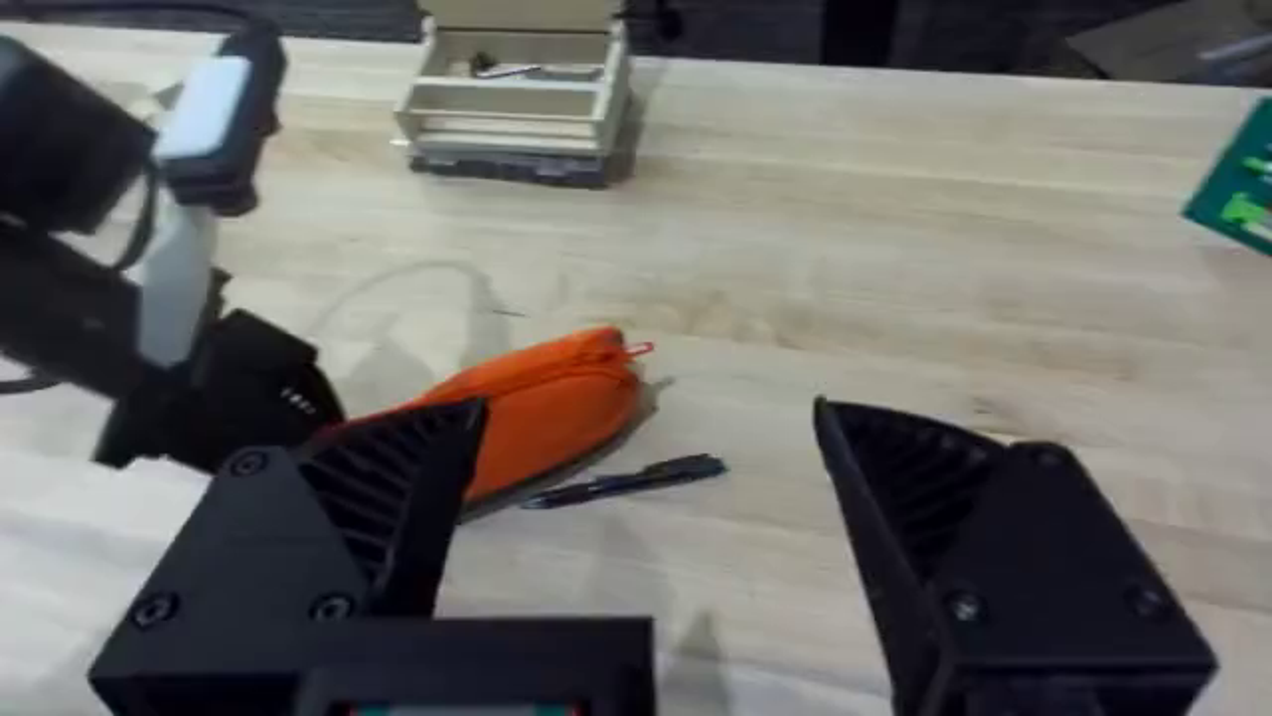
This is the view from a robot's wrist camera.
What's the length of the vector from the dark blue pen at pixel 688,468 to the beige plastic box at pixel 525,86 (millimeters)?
around 348mm
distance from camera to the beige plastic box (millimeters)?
around 612mm
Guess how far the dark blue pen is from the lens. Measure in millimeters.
around 504mm
